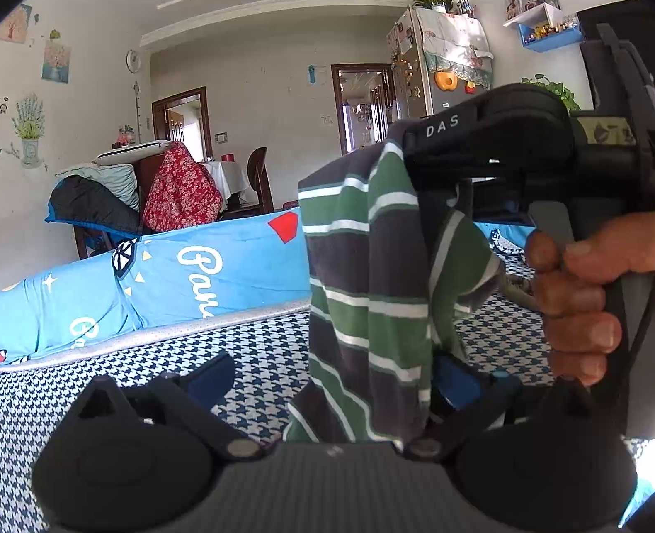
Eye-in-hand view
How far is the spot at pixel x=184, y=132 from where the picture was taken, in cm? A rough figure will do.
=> 383 centimetres
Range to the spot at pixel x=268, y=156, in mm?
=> 3941 millimetres
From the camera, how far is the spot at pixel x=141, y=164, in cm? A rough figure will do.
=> 131 centimetres
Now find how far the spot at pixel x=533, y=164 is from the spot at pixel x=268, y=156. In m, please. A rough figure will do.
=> 4.19 metres
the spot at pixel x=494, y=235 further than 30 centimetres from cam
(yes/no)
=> yes
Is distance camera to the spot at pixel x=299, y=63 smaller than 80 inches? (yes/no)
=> no
